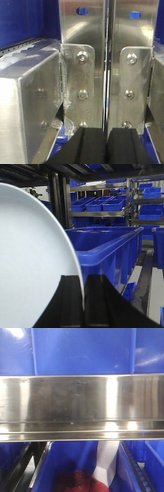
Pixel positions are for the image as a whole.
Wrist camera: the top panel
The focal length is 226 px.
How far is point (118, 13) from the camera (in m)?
0.24
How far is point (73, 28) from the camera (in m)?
0.25
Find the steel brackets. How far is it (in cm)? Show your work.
Pixel: (81, 86)
Endpoints: (63, 90), (93, 88)
Size in pixels = √((93 − 63)² + (90 − 88)²) = 30 px
True size ≈ 3.7 cm
Distance from the camera = focal length × true size ÷ size in pixels = 226 × 3.7 ÷ 30 = 27.9 cm
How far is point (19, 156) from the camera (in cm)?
14.1
